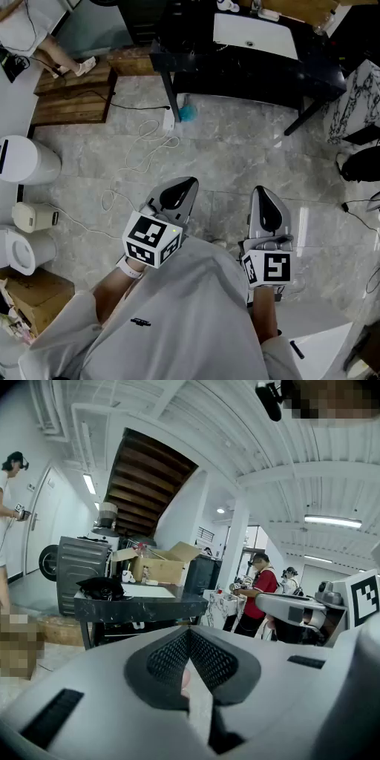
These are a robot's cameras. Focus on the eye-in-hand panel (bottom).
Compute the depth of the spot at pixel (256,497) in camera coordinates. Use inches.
approximately 83.1 in
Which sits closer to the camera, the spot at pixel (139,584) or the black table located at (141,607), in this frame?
the black table located at (141,607)
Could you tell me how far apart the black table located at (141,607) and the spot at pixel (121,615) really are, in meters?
approximately 0.133 m
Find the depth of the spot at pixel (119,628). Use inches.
approximately 37.3 in
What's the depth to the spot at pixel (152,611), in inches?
approximately 28.3 in
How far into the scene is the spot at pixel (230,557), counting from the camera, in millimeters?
approximately 2031 mm
